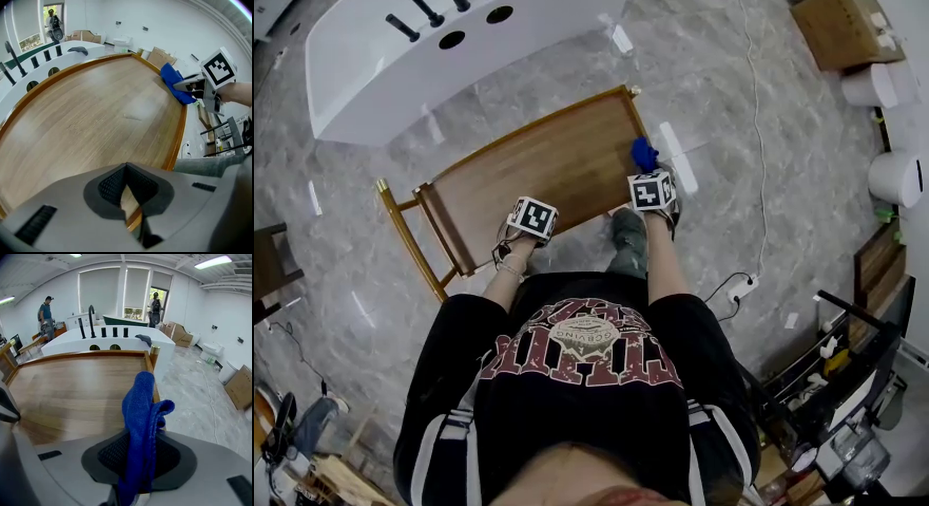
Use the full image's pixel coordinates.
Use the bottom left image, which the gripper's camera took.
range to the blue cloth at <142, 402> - 9.6 cm
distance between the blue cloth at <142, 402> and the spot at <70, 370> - 22.1 cm
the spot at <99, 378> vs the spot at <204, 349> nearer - the spot at <99, 378>
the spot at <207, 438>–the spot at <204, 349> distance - 240.6 cm
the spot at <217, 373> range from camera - 138.3 cm
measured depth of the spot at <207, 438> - 51.2 cm
